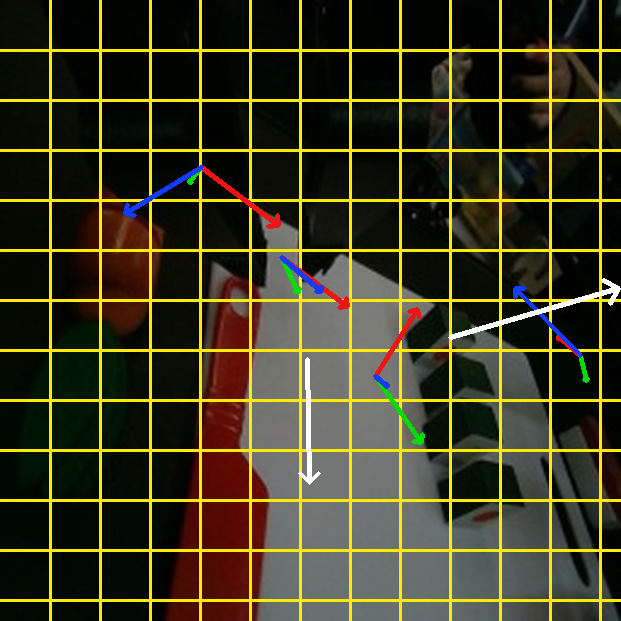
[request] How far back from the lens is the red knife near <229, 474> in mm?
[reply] 184
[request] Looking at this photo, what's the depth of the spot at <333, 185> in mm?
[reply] 84
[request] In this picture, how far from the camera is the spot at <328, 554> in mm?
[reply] 210
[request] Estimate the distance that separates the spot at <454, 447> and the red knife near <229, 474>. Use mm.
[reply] 168
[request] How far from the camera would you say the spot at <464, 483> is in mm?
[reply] 262
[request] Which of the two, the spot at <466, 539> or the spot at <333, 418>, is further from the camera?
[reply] spot at <466, 539>
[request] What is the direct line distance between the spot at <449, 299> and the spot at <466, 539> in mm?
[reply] 187
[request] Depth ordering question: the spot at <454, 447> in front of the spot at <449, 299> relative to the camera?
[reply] yep
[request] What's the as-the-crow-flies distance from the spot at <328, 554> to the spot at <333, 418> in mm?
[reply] 62
